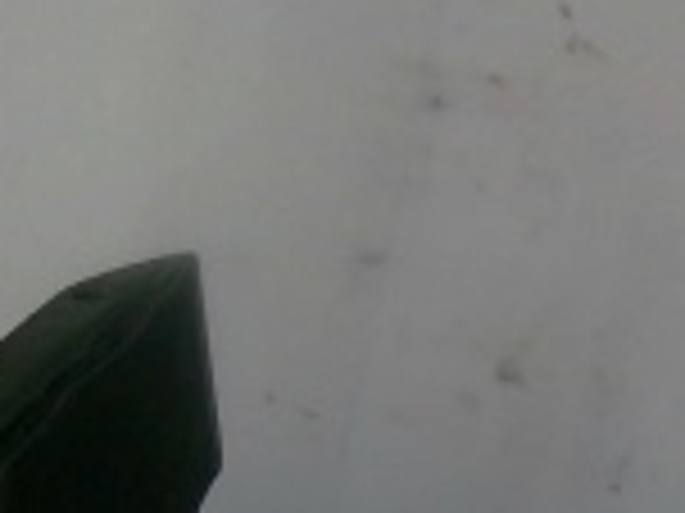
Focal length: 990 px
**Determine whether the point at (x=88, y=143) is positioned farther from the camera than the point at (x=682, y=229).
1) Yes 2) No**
1

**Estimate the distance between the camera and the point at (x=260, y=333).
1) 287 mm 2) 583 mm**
1

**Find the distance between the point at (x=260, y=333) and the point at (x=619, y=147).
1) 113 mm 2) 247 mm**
1

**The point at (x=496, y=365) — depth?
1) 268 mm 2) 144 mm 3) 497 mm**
1

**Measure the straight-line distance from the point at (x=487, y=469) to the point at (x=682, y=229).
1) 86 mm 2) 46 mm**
1

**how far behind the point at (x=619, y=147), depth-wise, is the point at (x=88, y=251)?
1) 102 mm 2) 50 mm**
2

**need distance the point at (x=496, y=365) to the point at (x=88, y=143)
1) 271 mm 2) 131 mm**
2

